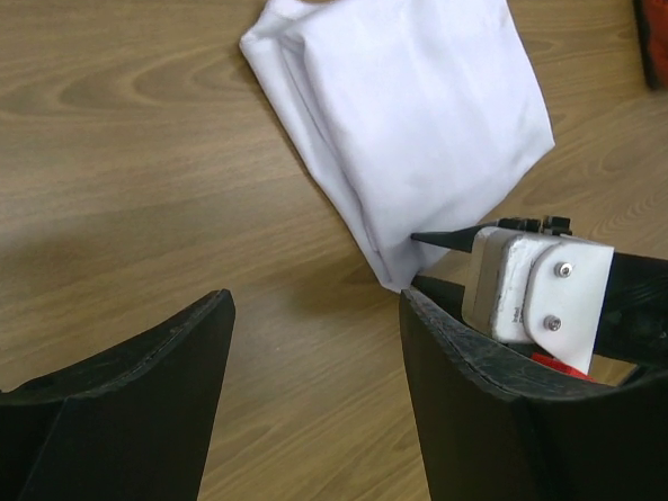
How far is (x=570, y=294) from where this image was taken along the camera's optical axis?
158 millimetres

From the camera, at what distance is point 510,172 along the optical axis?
382 mm

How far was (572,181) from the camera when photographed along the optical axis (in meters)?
0.468

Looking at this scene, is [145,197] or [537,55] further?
[537,55]

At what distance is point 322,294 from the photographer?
297mm

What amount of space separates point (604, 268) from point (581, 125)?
38.9 cm

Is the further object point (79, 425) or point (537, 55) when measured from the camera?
point (537, 55)

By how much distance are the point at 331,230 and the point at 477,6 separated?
221 millimetres

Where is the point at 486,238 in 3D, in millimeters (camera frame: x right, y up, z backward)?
(60, 5, -174)

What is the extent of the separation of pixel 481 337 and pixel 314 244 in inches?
7.90

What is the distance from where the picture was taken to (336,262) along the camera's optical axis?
30.3 centimetres

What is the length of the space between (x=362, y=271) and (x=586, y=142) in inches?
13.24

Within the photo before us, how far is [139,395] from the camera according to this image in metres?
0.080

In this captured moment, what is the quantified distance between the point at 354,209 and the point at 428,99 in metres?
0.103

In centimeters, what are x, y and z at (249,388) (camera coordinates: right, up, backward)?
(-5.2, -8.4, -26.8)

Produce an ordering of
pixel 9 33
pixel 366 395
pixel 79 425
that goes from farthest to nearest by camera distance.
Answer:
pixel 366 395 → pixel 9 33 → pixel 79 425

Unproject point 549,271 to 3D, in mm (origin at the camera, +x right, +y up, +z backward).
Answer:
(76, -8, -156)

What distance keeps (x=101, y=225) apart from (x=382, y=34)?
216 millimetres

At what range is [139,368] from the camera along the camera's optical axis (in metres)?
0.083

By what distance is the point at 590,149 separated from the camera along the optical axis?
489 millimetres

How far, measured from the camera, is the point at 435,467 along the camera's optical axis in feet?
0.349

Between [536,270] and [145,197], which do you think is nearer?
[536,270]

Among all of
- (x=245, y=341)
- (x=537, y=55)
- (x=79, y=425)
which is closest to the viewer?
(x=79, y=425)
